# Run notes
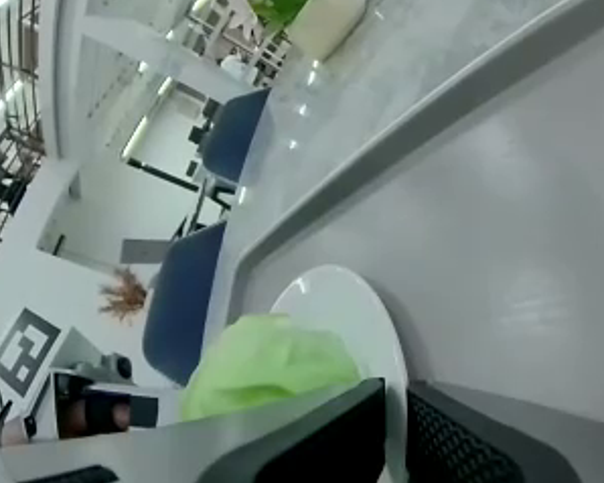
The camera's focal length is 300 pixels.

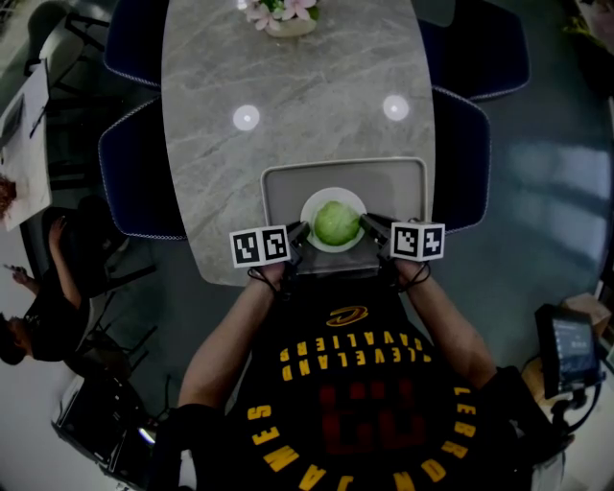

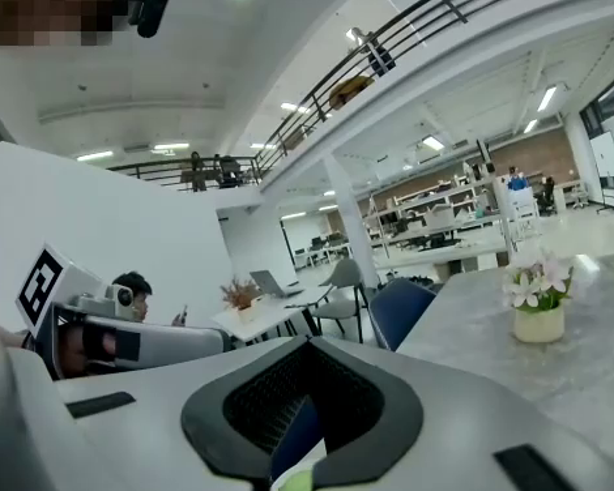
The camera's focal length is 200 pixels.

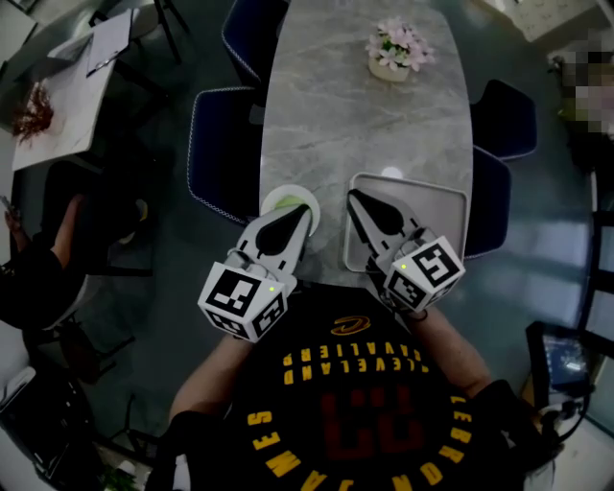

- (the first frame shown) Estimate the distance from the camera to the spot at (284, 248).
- ~28 centimeters
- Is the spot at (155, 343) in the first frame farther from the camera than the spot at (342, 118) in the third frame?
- no
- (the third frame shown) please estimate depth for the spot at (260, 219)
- ~604 centimeters
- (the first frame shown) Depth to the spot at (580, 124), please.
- ~8 centimeters
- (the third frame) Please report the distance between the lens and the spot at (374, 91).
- ~213 centimeters
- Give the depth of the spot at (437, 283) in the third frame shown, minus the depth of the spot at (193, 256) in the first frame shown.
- 178 centimeters
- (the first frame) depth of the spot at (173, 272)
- ~69 centimeters
